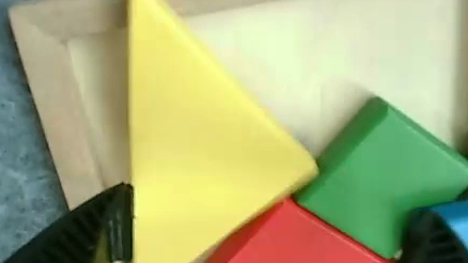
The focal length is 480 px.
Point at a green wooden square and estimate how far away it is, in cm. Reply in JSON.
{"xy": [385, 167], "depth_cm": 12.9}
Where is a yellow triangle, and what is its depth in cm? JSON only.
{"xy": [214, 160], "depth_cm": 12.5}
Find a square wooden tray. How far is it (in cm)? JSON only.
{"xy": [389, 16], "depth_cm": 12.2}
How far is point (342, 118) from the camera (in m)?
0.132
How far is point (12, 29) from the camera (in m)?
0.123
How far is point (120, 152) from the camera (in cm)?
13.2
